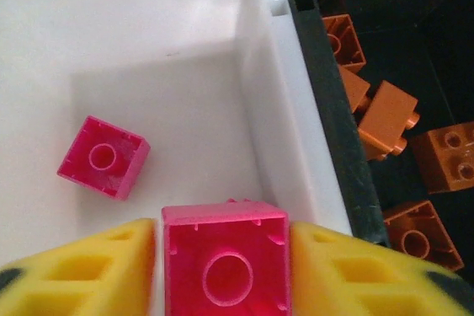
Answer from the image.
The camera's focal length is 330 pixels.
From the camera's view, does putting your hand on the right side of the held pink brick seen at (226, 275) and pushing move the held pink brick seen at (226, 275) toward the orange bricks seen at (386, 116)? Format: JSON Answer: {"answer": "no"}
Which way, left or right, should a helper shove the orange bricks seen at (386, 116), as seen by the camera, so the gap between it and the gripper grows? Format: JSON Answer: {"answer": "right"}
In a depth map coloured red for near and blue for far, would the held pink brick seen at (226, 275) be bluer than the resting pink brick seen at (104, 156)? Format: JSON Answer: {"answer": "no"}
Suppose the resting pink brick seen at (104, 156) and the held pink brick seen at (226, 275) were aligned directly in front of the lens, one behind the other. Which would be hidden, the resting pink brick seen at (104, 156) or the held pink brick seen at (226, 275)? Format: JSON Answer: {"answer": "the resting pink brick"}
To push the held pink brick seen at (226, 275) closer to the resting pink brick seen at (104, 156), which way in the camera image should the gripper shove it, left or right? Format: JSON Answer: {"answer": "left"}
